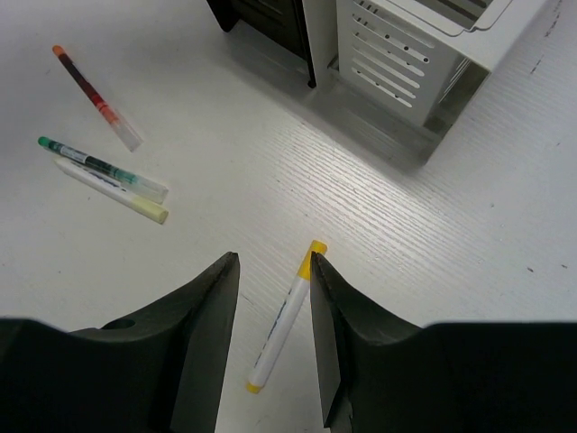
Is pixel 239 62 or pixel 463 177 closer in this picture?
pixel 463 177

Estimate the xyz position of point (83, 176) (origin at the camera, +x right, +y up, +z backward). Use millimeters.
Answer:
(-184, 41, -313)

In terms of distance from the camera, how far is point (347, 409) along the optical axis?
7.0cm

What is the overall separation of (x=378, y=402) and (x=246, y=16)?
1.047 feet

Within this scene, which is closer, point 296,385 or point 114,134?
point 296,385

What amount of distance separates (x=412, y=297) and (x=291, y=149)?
14.9cm

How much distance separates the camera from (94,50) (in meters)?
0.343

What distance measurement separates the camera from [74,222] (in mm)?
316

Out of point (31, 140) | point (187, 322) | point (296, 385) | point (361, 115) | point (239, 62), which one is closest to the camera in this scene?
point (187, 322)

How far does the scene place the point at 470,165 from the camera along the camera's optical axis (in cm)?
26.6

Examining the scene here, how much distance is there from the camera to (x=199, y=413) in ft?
0.286

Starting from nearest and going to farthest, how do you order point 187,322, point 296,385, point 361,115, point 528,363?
point 528,363 < point 187,322 < point 296,385 < point 361,115

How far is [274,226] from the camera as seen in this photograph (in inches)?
11.20

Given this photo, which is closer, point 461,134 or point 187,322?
point 187,322

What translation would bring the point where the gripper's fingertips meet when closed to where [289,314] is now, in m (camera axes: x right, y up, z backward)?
(0.007, -0.054, -0.121)

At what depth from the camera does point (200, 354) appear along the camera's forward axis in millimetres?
86

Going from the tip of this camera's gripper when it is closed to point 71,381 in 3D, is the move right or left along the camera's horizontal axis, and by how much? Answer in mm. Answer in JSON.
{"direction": "left", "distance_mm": 19}

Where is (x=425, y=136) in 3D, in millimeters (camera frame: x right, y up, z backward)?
(107, 66, -274)

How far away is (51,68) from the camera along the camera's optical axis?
34.8 centimetres

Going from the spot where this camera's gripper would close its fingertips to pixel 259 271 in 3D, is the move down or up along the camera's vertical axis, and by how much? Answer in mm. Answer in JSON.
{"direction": "down", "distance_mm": 23}

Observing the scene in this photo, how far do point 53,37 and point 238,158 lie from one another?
0.798 ft

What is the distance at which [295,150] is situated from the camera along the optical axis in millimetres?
292

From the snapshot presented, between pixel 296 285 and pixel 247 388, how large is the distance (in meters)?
0.086

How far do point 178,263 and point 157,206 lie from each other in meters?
0.054

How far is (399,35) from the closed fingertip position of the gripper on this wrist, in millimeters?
133

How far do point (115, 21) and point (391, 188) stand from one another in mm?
311

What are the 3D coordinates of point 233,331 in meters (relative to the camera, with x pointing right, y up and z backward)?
(-0.044, -0.086, -0.277)
